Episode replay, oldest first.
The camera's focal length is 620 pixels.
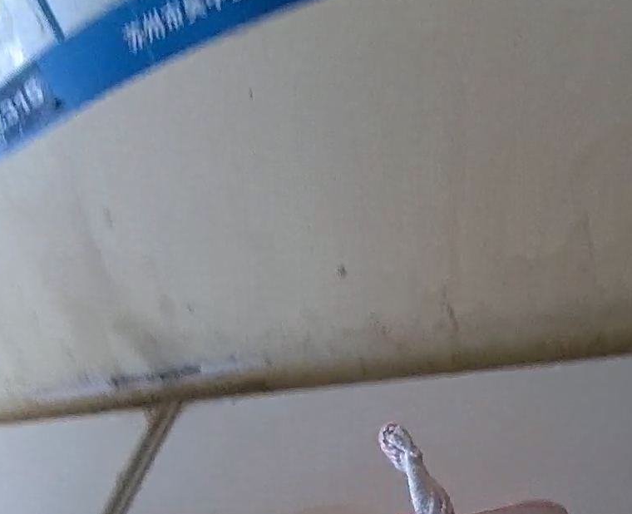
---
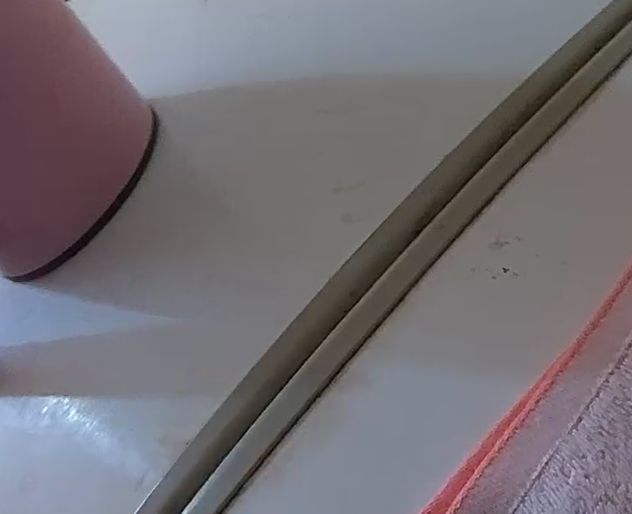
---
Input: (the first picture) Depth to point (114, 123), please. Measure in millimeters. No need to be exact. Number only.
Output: 445
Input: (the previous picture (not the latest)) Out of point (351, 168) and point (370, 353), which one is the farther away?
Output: point (370, 353)
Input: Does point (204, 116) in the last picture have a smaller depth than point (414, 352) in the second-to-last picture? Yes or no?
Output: Yes
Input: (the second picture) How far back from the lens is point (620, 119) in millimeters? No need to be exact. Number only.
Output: 208
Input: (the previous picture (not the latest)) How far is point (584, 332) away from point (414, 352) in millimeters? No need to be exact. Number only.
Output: 136
